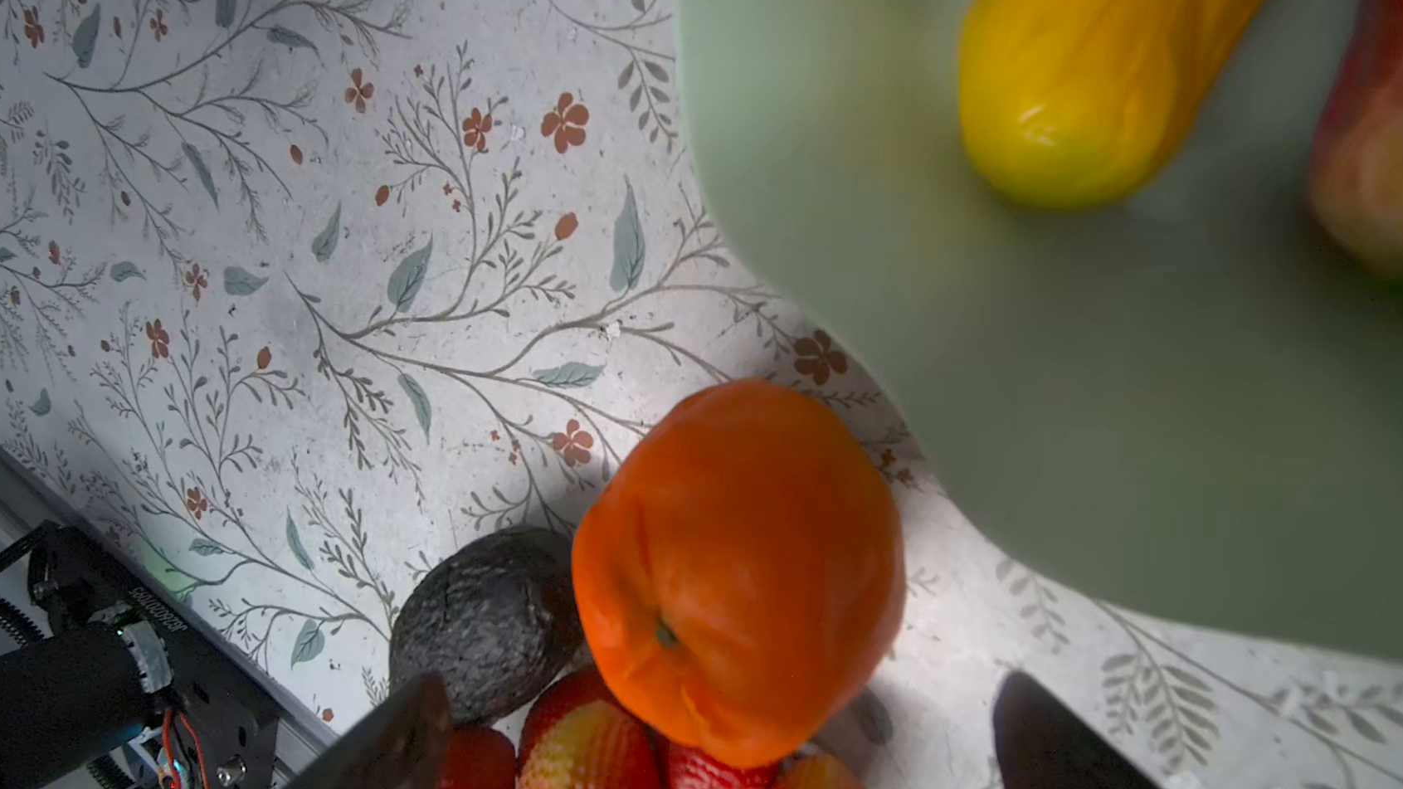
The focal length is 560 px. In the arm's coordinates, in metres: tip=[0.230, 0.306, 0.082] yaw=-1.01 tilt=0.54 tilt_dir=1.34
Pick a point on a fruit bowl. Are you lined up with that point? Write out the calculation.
Fruit bowl: at (1191, 416)
Going straight down, the gripper lands at: (727, 688)
Offset right in the image ≈ 0.075 m
Offset up in the image ≈ 0.044 m
Image right, in the arm's axes = (cos(yaw), sin(yaw)) = (cos(-1.01), sin(-1.01)) = (0.532, -0.847)
Image up, in the arm's axes = (-sin(yaw), cos(yaw)) = (0.847, 0.532)
Move = offset right · image right + offset up · image up = 0.075 · (0.532, -0.847) + 0.044 · (0.847, 0.532) = (0.077, -0.040) m
Target = tip + move = (0.230, 0.306) + (0.077, -0.040) = (0.307, 0.266) m
Distance to move = √(0.077² + (-0.040)²) = 0.087 m
Lined up (within 0.02 m)? 0.087 ≥ 0.02, so no
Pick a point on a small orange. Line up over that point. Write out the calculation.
Small orange: at (738, 541)
Going straight down, the gripper lands at: (727, 688)
Offset right in the image ≈ 0.001 m
Offset up in the image ≈ 0.024 m
Image right, in the arm's axes = (cos(yaw), sin(yaw)) = (cos(-1.01), sin(-1.01)) = (0.532, -0.847)
Image up, in the arm's axes = (-sin(yaw), cos(yaw)) = (0.847, 0.532)
Move = offset right · image right + offset up · image up = 0.001 · (0.532, -0.847) + 0.024 · (0.847, 0.532) = (0.021, 0.012) m
Target = tip + move = (0.230, 0.306) + (0.021, 0.012) = (0.251, 0.318) m
Distance to move = √(0.021² + 0.012²) = 0.024 m
Lined up already (within 0.02 m)? 0.024 ≥ 0.02, so no
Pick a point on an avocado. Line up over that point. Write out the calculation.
Avocado: at (489, 620)
Going straight down, the gripper lands at: (727, 688)
Offset right in the image ≈ -0.078 m
Offset up in the image ≈ -0.014 m (measured in the arm's xy plane; from this camera angle, the point appears above the landing spot)
Image right, in the arm's axes = (cos(yaw), sin(yaw)) = (cos(-1.01), sin(-1.01)) = (0.532, -0.847)
Image up, in the arm's axes = (-sin(yaw), cos(yaw)) = (0.847, 0.532)
Move = offset right · image right + offset up · image up = -0.078 · (0.532, -0.847) + (-0.014) · (0.847, 0.532) = (-0.053, 0.059) m
Target = tip + move = (0.230, 0.306) + (-0.053, 0.059) = (0.177, 0.365) m
Distance to move = √((-0.053)² + 0.059²) = 0.079 m
Lined up already (within 0.02 m)? 0.079 ≥ 0.02, so no
